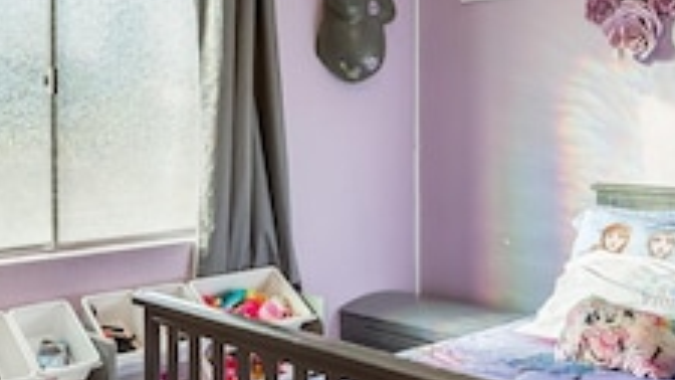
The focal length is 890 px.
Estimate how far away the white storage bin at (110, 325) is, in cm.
304.1
